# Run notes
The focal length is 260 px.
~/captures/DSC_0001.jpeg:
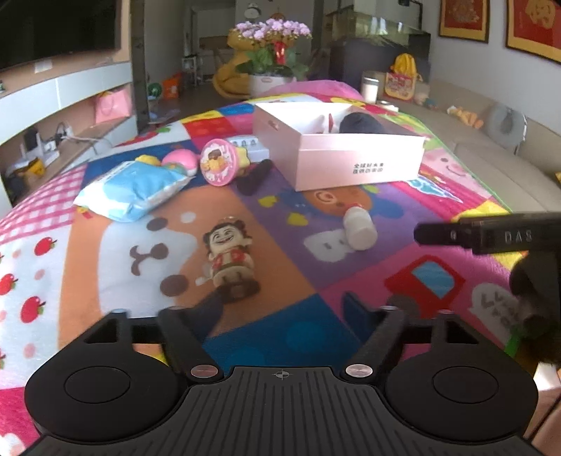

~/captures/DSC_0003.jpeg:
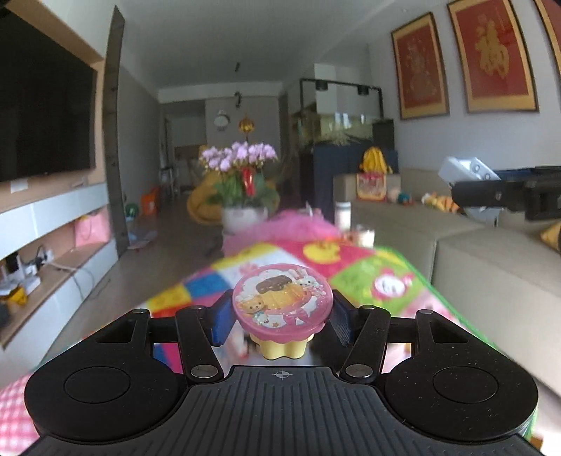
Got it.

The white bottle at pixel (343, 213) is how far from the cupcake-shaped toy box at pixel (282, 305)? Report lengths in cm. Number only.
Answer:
94.5
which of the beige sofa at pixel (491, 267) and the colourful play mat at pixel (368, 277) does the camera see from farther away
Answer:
beige sofa
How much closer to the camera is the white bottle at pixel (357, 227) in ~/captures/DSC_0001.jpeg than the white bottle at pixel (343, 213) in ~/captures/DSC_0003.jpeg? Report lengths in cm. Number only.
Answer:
81.1
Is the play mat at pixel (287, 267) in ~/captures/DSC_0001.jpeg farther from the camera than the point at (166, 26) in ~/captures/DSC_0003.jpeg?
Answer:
No.
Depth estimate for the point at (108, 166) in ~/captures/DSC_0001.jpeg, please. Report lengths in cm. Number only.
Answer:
34.5
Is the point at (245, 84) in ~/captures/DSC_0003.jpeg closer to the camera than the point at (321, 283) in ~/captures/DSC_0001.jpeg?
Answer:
No.
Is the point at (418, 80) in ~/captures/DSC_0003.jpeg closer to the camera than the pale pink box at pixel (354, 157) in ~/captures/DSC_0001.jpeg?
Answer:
No.
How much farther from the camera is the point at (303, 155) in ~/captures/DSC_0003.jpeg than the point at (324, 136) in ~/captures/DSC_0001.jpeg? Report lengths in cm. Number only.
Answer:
229.4
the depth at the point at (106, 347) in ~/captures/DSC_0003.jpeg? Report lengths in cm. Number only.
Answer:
6.1
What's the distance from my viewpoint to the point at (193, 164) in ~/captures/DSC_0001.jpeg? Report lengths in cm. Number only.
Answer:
30.4
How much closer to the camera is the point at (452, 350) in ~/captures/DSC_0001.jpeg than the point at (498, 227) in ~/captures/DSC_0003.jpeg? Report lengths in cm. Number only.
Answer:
117.1
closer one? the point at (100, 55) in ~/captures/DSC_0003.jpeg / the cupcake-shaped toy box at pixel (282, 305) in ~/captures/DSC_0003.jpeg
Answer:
cupcake-shaped toy box at pixel (282, 305) in ~/captures/DSC_0003.jpeg
